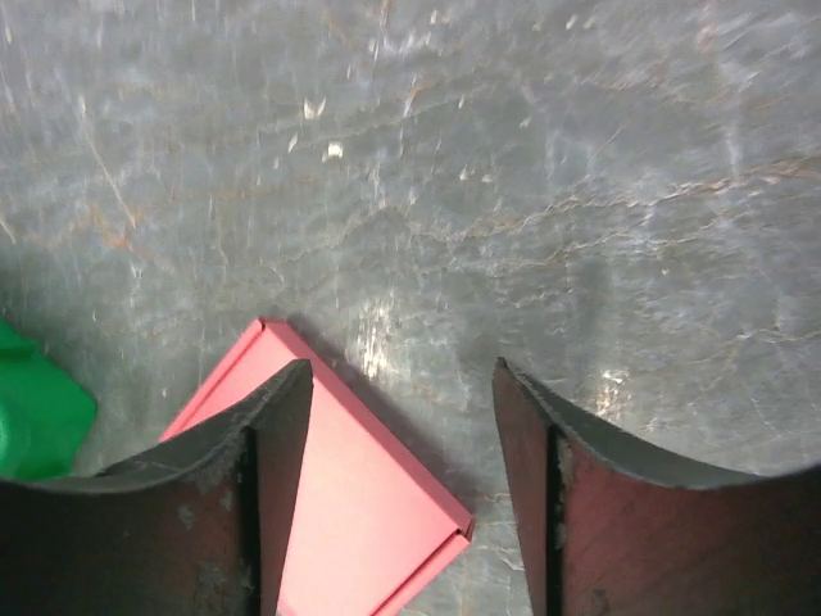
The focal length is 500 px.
Quick one: fingertip distance to the small pink thin-card paper box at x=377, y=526? Give it in inches. Number only.
3.6
